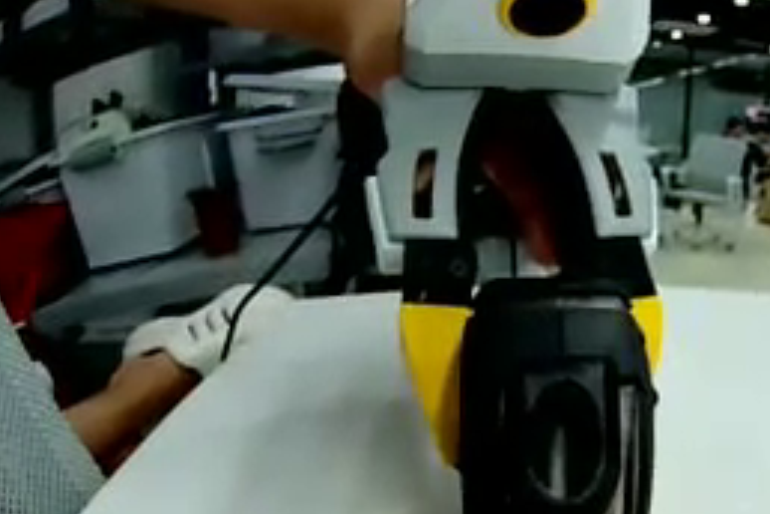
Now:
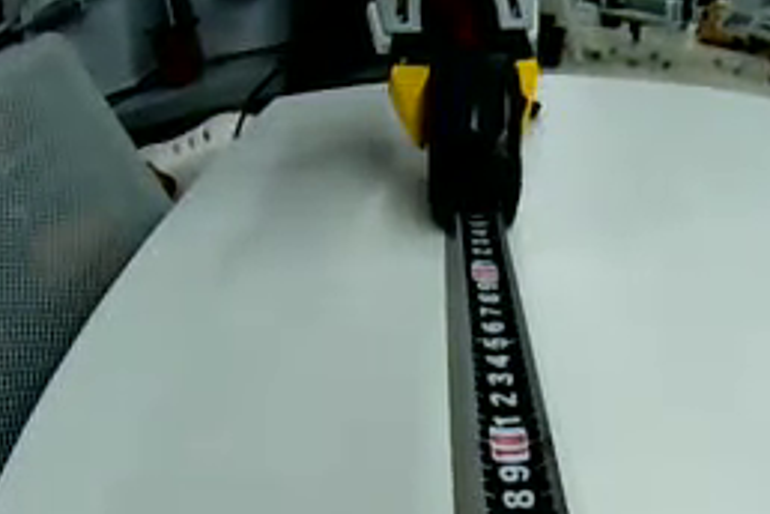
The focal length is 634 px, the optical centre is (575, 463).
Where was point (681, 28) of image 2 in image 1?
[742, 208]
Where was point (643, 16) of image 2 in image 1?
[704, 196]
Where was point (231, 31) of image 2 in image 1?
[275, 199]
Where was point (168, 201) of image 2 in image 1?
[90, 473]
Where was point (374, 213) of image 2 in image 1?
out of view
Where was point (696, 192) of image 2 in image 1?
out of view
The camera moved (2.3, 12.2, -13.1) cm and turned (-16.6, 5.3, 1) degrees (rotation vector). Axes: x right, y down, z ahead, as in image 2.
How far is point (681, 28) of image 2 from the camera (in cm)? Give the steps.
Match in image 1: (742, 208)
Lens distortion: too large to triangulate
Depth by eye ≈ 404.5 cm
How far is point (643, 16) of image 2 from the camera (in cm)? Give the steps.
Match in image 1: (704, 196)
Lens distortion: too large to triangulate
Depth by eye ≈ 395.5 cm
